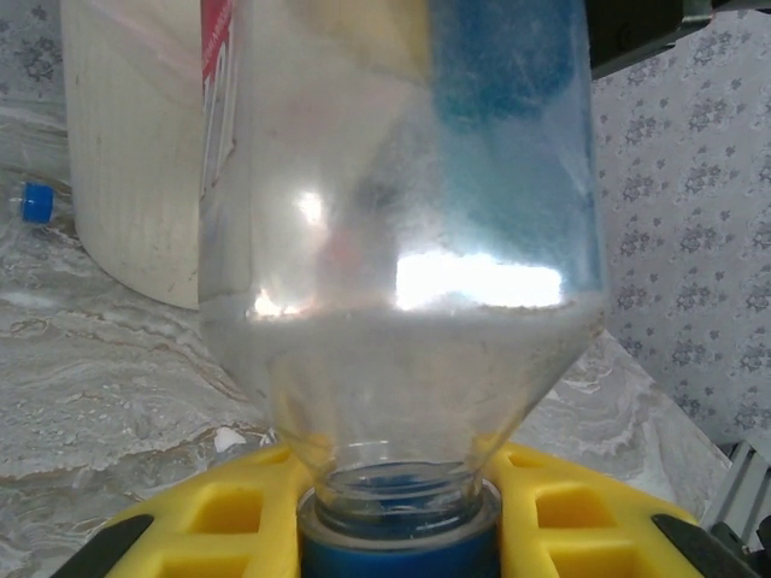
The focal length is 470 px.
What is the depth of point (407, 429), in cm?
6.5
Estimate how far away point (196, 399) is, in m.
0.351
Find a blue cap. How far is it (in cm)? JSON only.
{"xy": [39, 195], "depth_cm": 36.7}
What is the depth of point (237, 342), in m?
0.065
